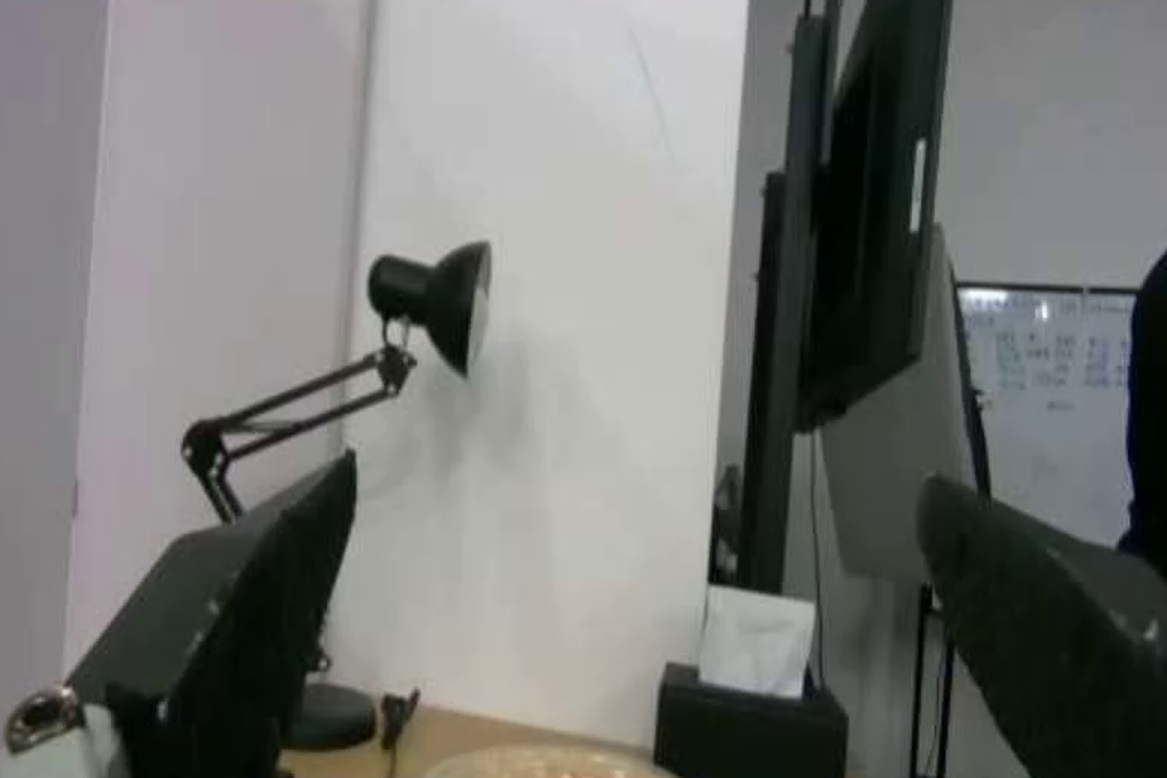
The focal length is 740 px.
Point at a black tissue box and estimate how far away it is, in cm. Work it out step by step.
Pixel: (756, 754)
Opposite edges: (655, 730), (845, 763)
Apparent size = √((845 − 655)² + (763 − 730)²) = 193 px
True size ≈ 19.6 cm
Depth = focal length × true size ÷ apparent size = 740 × 19.6 ÷ 193 = 75.2 cm
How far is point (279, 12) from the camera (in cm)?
102.4
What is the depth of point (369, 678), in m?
1.02
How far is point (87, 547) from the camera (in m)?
1.06
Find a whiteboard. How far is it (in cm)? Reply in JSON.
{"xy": [1046, 345], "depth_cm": 262.0}
